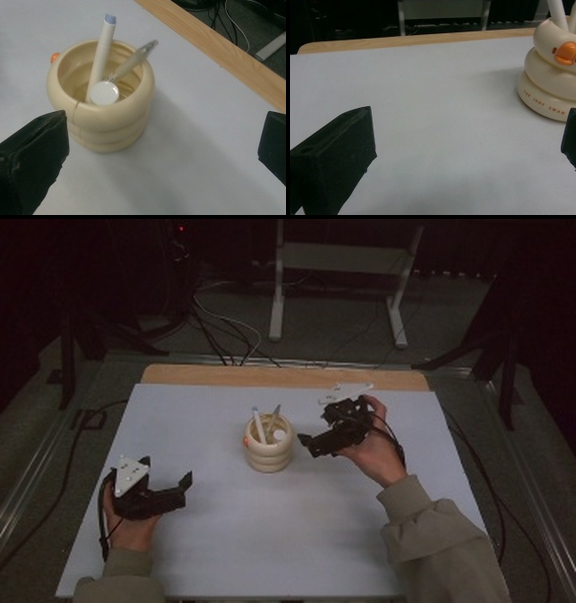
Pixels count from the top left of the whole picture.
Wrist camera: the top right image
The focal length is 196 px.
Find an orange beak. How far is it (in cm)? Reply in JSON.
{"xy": [567, 53], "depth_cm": 18.3}
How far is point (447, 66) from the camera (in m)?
0.318
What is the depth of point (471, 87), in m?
0.278
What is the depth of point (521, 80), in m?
0.253
